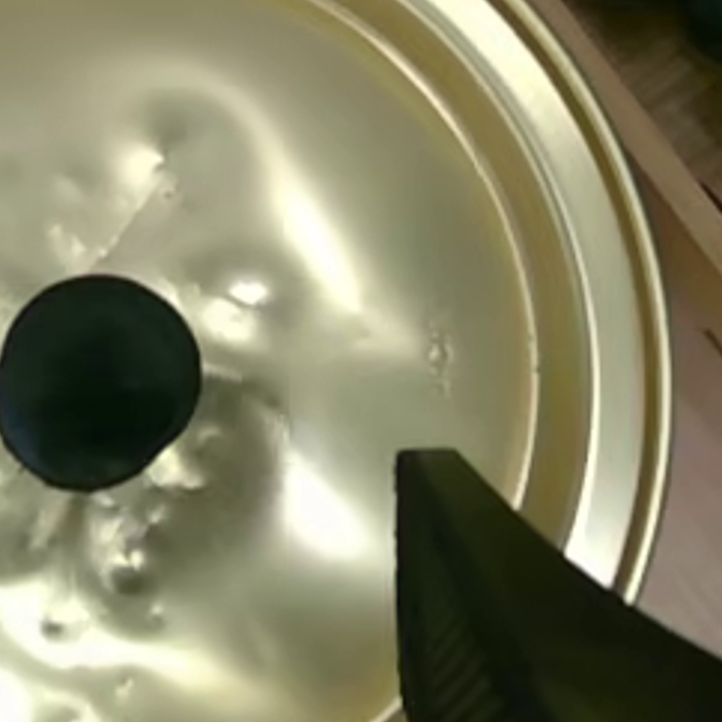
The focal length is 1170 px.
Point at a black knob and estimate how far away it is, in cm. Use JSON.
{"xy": [96, 380], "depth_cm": 14.4}
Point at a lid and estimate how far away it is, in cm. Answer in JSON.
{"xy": [234, 105], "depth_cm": 17.4}
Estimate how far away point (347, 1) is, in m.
0.179
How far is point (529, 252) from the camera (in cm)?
18.0
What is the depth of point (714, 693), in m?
0.068
